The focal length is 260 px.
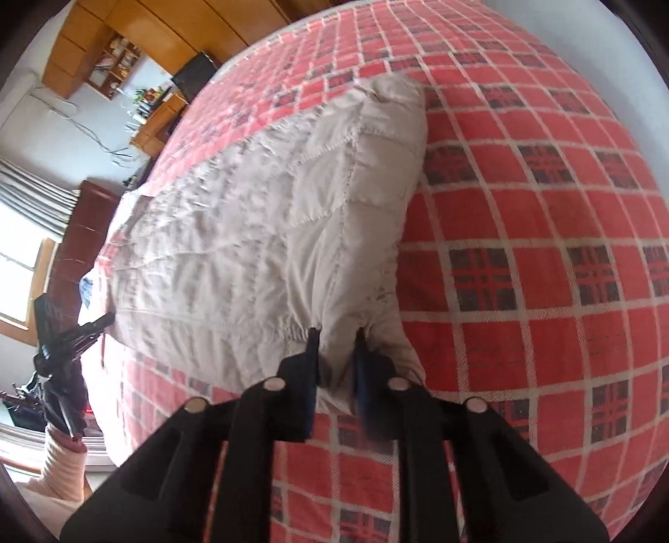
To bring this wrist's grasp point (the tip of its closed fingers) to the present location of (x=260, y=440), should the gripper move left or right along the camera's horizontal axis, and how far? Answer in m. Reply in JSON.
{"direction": "left", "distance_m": 0.021}

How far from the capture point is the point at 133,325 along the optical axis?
27.0 centimetres

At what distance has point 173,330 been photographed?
0.744 ft

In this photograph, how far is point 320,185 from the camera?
17.8 cm

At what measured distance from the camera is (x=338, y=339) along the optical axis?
0.116 metres

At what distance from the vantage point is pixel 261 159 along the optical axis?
0.238m

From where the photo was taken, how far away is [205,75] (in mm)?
1389

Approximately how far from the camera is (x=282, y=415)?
0.070m

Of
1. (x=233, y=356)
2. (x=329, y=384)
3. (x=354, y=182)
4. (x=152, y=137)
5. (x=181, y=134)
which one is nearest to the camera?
(x=329, y=384)

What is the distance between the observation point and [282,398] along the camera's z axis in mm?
75

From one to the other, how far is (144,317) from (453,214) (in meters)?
0.356

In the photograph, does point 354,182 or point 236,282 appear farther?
point 236,282

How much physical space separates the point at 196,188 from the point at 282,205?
0.170 metres

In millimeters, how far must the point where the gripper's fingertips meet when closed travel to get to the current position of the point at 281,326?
56

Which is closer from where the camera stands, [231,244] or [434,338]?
[434,338]

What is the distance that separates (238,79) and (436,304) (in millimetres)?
732

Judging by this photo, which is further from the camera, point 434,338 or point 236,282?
point 236,282

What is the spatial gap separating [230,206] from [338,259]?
161 millimetres

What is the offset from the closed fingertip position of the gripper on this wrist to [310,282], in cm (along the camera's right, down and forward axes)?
(-1.7, -3.2, 2.7)

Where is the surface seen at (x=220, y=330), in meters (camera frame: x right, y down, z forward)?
(-0.097, 0.046, 0.195)

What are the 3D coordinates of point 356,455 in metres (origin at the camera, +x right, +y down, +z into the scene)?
(0.012, 0.119, 0.139)

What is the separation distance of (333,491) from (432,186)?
9.37 inches

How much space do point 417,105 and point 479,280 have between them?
5.53 inches

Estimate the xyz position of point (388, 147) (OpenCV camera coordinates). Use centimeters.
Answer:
(3.3, -8.3, 15.1)

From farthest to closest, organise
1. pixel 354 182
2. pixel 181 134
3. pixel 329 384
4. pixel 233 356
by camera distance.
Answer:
pixel 181 134, pixel 233 356, pixel 354 182, pixel 329 384

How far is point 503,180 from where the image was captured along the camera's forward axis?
15.7cm

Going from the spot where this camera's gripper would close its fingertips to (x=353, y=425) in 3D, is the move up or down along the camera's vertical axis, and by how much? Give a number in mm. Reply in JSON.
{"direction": "down", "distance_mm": 63}
